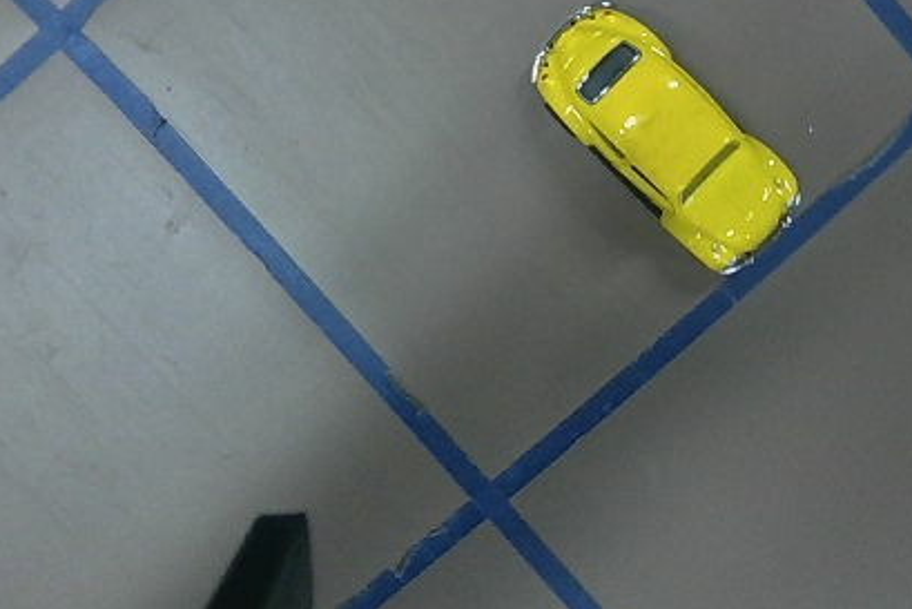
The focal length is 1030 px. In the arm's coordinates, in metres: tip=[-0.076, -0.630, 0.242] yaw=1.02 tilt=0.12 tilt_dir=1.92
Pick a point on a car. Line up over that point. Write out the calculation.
Car: at (721, 192)
Where the gripper would land: (529, 307)
Gap right in the picture ≈ 0.067 m
Gap up in the picture ≈ 0.044 m
Picture right, in the arm's axes = (cos(yaw), sin(yaw)) = (cos(1.02), sin(1.02)) = (0.523, 0.852)
Picture up, in the arm's axes = (-sin(yaw), cos(yaw)) = (-0.852, 0.523)
Move = gap right × picture right + gap up × picture up = 0.067 × (0.523, 0.852) + 0.044 × (-0.852, 0.523) = (-0.002, 0.080) m
New position = tip + move = (-0.076, -0.630) + (-0.002, 0.080) = (-0.078, -0.550) m
Distance to move = √((-0.002)² + 0.080²) = 0.080 m
Lined up before moving (within 0.02 m)? 0.080 ≥ 0.02, so no
